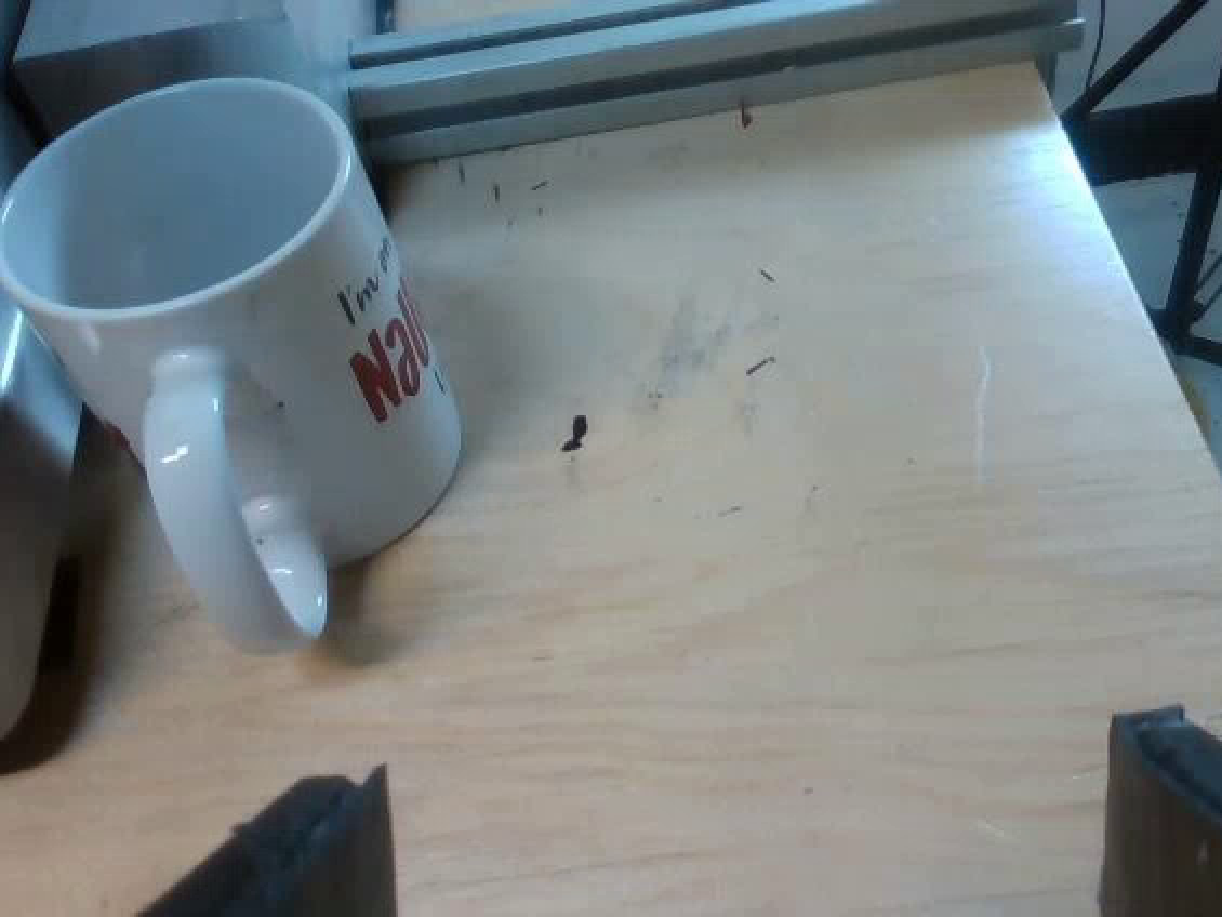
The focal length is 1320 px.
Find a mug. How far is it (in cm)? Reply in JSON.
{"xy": [217, 303], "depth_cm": 27.4}
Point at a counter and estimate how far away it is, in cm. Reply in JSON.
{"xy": [866, 541], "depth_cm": 33.4}
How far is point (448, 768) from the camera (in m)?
0.307
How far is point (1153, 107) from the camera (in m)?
1.561
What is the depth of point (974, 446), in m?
0.348
